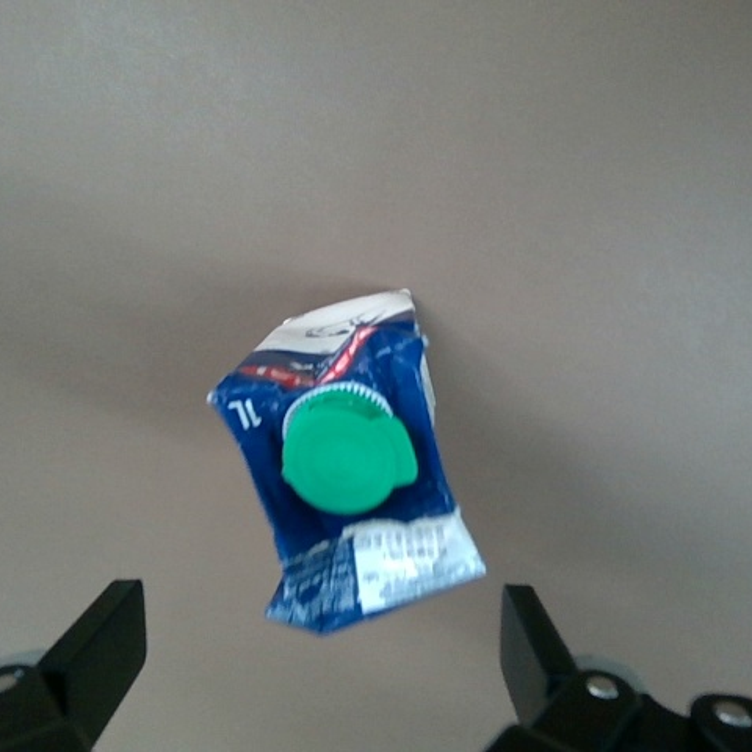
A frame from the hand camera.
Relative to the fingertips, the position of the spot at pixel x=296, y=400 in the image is higher.
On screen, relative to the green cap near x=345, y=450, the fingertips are lower.
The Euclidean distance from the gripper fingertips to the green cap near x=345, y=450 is 41 millimeters.
